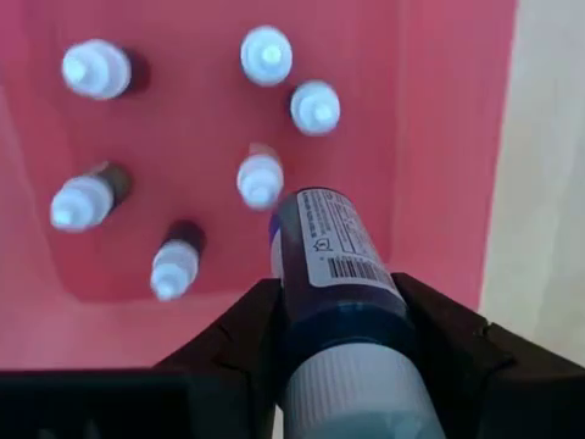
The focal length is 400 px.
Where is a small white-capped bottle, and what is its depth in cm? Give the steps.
Position in the image: (261, 178)
Opposite edges: (239, 167), (281, 188)
Size in the image = sqrt((281 - 239)^2 + (188 - 167)^2) = 47 px
Real size: about 1.8 cm
Distance from the camera = focal length * real size / size in the image = 400 * 1.8 / 47 = 15.3 cm
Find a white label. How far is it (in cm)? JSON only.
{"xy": [328, 274], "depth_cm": 8.4}
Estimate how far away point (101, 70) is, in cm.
13.0
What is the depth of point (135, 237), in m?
0.189
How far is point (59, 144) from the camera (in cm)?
17.0
